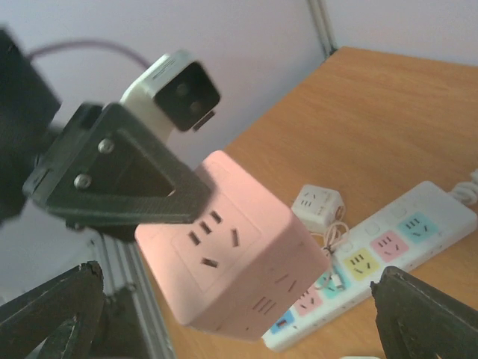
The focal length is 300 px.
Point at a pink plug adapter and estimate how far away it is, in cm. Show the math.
Location: (231, 269)
Endpoints: (171, 309), (280, 201)
Apparent span = √((280 - 171)² + (309 - 201)²) = 153 px
True span ≈ 5.7 cm
Depth = focal length · true span / apparent span = 300 · 5.7 / 153 = 11.2 cm
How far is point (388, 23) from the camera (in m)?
0.600
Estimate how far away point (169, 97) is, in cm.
19.8
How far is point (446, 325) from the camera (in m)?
0.063
